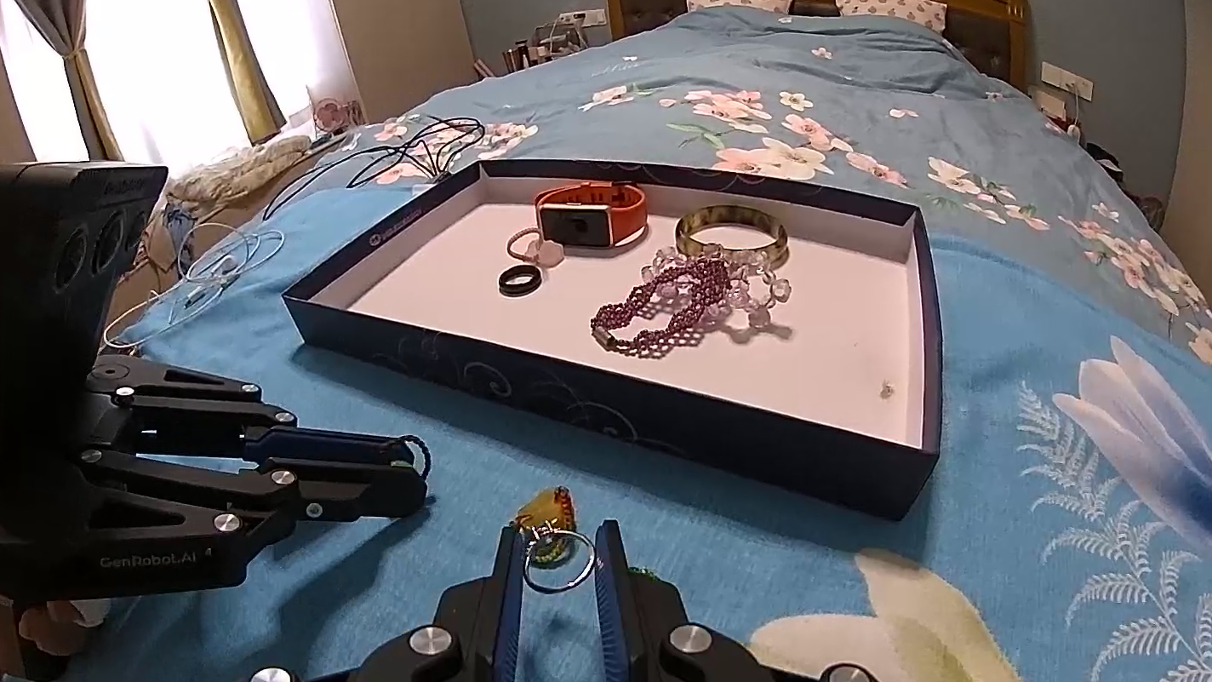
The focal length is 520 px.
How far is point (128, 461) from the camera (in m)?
0.108
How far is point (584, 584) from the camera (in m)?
0.146
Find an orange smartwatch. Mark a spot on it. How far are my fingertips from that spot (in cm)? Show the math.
Where the fingertips would meet: at (559, 558), depth ≈ 12.9 cm
Orange smartwatch: at (587, 214), depth ≈ 26.9 cm
Forward = object depth - fingertip depth = 26.9 - 12.9 = 14.0 cm
Right of the fingertips ≈ 1.7 cm
Down from the fingertips ≈ -14.4 cm
Straight-line distance = √(forward² + right² + down²) = √(14.0² + 1.7² + (-14.4)²) = 20.2 cm
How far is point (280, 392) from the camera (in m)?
0.241
